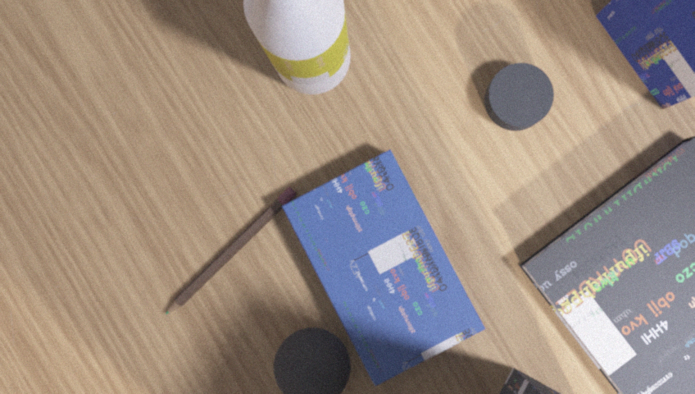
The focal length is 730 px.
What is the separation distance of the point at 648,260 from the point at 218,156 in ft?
1.097

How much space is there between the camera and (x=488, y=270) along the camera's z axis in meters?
0.565

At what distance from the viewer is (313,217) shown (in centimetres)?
54.1

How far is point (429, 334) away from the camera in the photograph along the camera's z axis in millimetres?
534

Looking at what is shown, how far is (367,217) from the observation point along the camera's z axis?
0.540 metres

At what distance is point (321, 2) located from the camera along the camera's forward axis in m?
0.413

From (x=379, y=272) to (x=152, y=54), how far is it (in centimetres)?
25.0

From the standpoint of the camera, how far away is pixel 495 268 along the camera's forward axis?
56.5 centimetres

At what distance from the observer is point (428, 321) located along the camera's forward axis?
1.754 ft

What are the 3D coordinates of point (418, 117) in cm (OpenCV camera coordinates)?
(5.5, -6.2, 57.2)

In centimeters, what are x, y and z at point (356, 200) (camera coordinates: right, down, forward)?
(0.7, 0.3, 54.1)

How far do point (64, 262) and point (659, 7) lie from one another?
1.549 ft

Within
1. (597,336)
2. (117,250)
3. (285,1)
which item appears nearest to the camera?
(285,1)

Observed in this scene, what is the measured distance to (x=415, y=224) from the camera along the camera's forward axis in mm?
538

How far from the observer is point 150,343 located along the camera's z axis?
57.2 cm

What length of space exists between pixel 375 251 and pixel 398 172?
0.198 feet

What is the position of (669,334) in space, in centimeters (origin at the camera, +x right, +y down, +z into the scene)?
(23.5, 10.0, 53.4)

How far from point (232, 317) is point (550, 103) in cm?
29.2

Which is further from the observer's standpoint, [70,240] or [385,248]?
[70,240]

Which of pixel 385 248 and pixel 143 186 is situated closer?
pixel 385 248

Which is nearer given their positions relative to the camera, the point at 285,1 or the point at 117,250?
the point at 285,1

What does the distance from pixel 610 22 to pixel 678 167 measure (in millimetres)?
119

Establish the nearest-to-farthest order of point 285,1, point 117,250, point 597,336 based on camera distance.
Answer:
1. point 285,1
2. point 597,336
3. point 117,250
